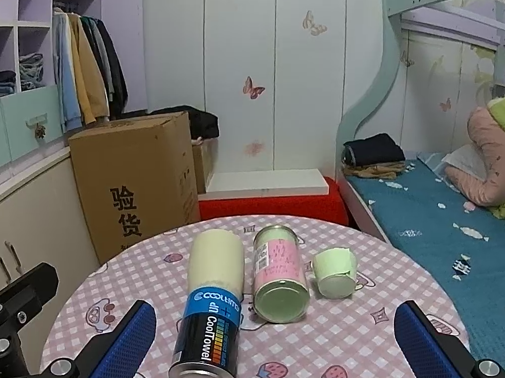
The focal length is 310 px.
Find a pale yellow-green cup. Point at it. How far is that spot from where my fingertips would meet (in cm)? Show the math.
Where the fingertips would meet: at (277, 302), depth ≈ 12.9 cm
Pale yellow-green cup: at (334, 266), depth ≈ 38.1 cm
Forward = object depth − fingertip depth = 38.1 − 12.9 = 25.2 cm
Right of the fingertips ≈ 7.4 cm
Down from the fingertips ≈ 2.5 cm
Straight-line distance = √(forward² + right² + down²) = √(25.2² + 7.4² + 2.5²) = 26.4 cm
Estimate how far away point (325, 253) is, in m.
0.402
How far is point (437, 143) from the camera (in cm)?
178.6
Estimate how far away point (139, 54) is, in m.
1.419
